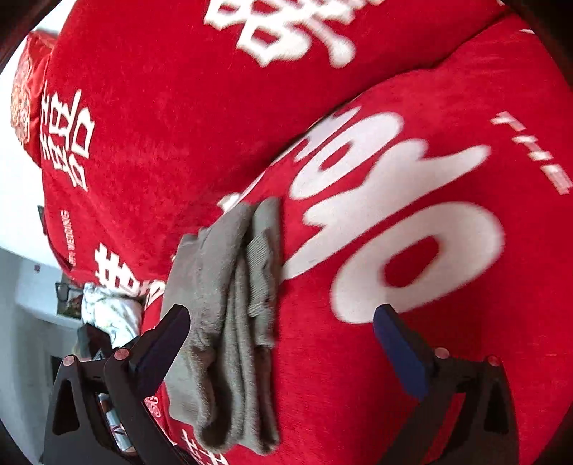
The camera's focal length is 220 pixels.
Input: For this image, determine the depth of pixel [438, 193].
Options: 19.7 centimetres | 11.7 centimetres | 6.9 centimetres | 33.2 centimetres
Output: 11.7 centimetres
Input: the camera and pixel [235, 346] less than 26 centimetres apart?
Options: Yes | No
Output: Yes
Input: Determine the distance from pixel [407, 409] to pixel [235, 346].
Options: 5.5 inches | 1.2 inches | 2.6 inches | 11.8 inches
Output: 5.5 inches
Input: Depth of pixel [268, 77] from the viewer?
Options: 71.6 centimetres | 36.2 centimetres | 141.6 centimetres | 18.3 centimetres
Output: 18.3 centimetres
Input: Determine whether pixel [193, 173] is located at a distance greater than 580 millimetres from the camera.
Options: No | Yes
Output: No
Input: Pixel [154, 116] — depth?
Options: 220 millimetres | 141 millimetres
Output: 220 millimetres
